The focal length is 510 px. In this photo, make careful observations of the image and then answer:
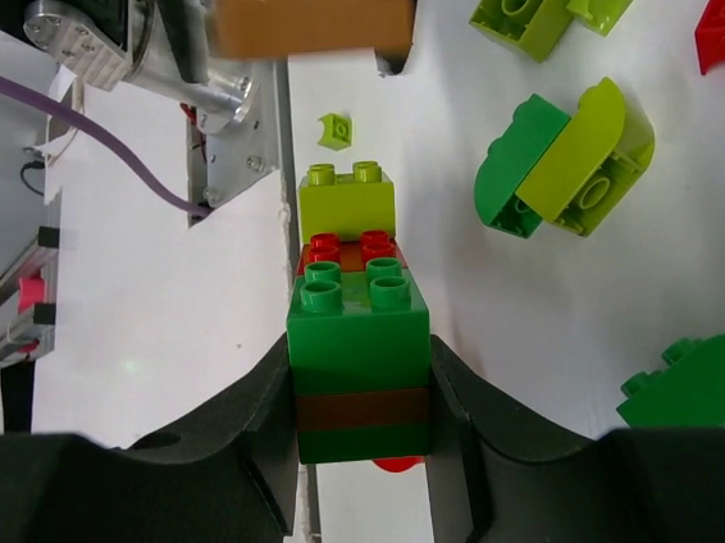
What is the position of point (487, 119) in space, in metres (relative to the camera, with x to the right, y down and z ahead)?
(0.057, -0.070, 0.230)

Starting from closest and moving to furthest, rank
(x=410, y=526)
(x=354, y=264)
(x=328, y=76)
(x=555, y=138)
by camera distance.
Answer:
1. (x=354, y=264)
2. (x=555, y=138)
3. (x=410, y=526)
4. (x=328, y=76)

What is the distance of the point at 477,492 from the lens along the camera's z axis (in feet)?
0.233

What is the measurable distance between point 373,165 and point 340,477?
17.9 centimetres

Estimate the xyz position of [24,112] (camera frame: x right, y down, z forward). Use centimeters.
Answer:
(-70.1, -33.1, 105.0)

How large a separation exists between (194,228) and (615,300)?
33.3 centimetres

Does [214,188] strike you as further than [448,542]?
Yes

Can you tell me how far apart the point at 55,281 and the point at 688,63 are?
76.1cm

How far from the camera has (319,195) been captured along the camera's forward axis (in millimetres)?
170

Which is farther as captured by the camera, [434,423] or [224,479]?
[434,423]

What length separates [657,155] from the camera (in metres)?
0.176

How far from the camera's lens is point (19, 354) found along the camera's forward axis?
32.43 inches

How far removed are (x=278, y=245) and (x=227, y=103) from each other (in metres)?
0.119

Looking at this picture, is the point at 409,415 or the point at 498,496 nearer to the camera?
the point at 498,496

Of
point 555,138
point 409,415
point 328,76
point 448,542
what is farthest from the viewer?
point 328,76

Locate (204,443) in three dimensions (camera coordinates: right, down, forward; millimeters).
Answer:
(-23, 25, 73)

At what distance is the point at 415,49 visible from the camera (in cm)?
26.6

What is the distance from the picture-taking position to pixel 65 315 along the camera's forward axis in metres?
0.646

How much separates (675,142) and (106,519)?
0.643 feet

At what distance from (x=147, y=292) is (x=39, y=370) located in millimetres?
372

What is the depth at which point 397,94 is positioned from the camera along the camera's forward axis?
272 mm

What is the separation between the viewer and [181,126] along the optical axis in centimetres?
45.8

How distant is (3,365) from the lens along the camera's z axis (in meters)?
0.866
